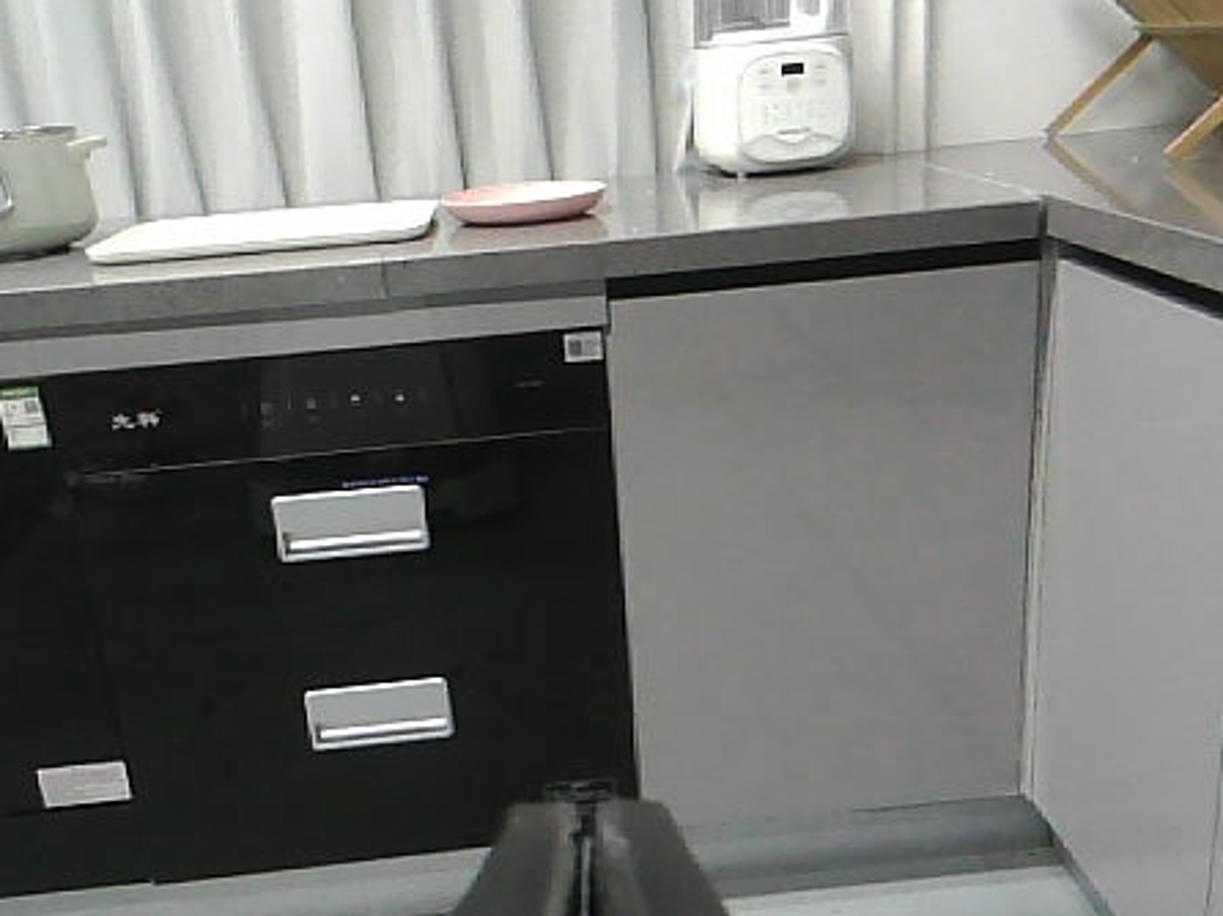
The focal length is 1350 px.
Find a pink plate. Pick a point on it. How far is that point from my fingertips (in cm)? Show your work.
Where the fingertips would meet: pixel (591, 905), depth ≈ 12.0 cm
Pink plate: pixel (525, 201), depth ≈ 154.1 cm
Ahead = object depth - fingertip depth = 154.1 - 12.0 = 142.1 cm
Right of the fingertips ≈ -7.5 cm
Down from the fingertips ≈ -44.7 cm
Total distance = sqrt(ahead^2 + right^2 + down^2) = sqrt(142.1^2 + (-7.5)^2 + (-44.7)^2) = 149.2 cm
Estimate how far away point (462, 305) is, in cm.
142.0
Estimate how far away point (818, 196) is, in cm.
158.2
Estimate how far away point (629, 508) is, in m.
1.516
